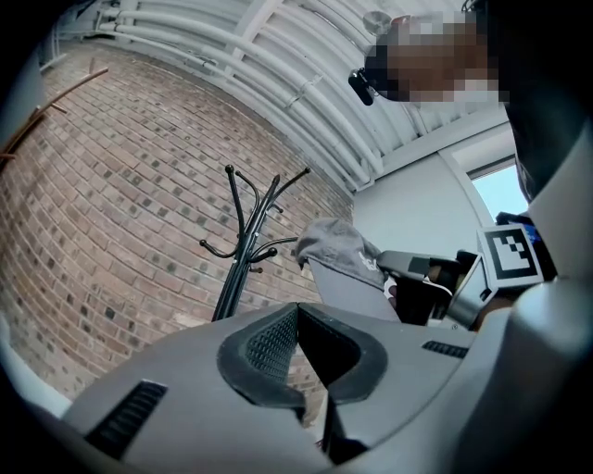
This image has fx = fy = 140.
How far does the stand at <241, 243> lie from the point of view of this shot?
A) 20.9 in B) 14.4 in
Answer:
B)
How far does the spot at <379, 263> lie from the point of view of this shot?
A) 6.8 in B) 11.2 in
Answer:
A)
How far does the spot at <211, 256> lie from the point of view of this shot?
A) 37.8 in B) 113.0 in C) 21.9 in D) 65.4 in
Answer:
C)
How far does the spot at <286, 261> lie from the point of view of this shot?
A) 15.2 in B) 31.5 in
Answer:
B)
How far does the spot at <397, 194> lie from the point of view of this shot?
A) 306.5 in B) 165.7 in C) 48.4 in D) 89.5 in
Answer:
C)
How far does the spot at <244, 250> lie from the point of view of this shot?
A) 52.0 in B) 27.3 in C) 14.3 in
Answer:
C)
